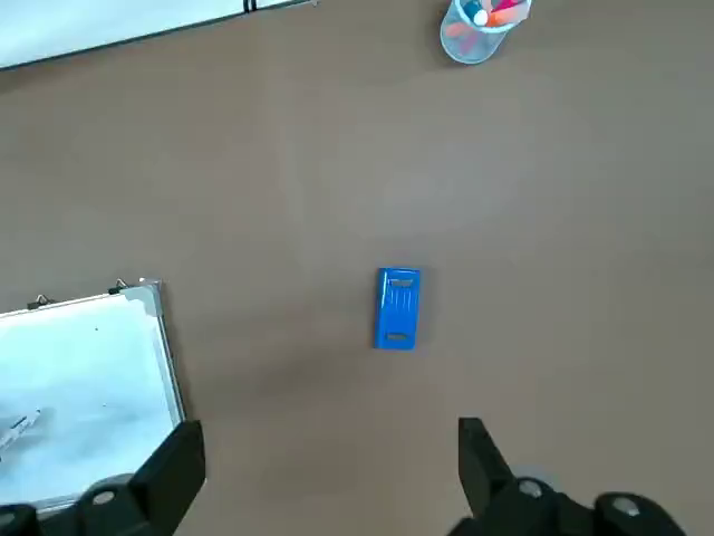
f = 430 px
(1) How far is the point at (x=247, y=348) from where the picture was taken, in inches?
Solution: The camera is 24.1 in from the point at (x=247, y=348).
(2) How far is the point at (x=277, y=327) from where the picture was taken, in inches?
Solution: The camera is 24.0 in from the point at (x=277, y=327).
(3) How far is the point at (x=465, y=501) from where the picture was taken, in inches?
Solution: The camera is 24.5 in from the point at (x=465, y=501).
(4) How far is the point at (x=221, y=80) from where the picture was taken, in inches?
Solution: The camera is 23.0 in from the point at (x=221, y=80).
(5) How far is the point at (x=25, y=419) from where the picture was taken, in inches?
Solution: The camera is 24.4 in from the point at (x=25, y=419).
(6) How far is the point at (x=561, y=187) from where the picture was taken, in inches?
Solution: The camera is 23.1 in from the point at (x=561, y=187).
